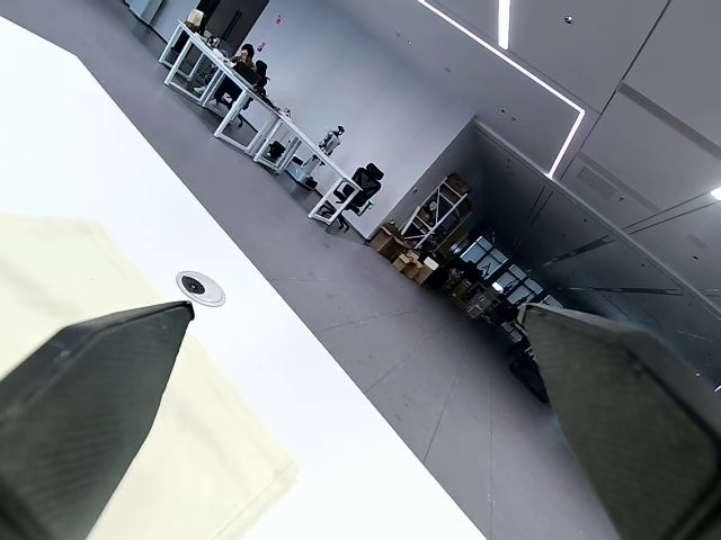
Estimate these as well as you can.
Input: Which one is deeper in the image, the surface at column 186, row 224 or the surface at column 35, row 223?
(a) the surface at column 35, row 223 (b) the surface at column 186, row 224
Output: (b) the surface at column 186, row 224
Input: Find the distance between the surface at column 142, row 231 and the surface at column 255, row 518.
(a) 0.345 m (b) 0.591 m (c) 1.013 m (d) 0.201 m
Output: (a) 0.345 m
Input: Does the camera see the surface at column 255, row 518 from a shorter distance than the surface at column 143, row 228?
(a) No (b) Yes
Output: (b) Yes
